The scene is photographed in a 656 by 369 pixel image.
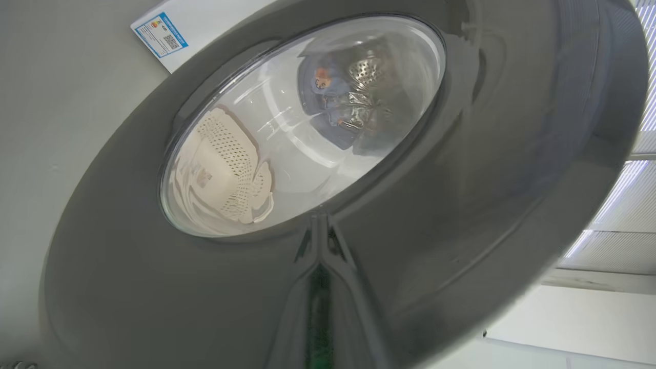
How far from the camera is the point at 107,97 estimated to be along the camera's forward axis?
465 mm

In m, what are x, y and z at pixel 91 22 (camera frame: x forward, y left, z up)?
(0.435, 0.433, 0.287)

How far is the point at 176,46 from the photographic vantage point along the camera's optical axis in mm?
506

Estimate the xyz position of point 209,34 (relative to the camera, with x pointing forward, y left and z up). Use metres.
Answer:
(0.457, 0.218, 0.267)

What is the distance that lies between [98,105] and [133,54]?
134 millimetres

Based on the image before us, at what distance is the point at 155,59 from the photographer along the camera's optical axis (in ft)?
1.788

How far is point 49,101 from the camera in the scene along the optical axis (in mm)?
390

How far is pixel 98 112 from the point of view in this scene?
45.2 cm

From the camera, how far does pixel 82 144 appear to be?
432 mm

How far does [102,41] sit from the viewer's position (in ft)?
1.482

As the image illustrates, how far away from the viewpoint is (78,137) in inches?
16.75

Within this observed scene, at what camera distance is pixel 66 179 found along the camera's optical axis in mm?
412

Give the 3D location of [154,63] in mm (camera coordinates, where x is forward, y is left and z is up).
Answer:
(543, 383, 255)
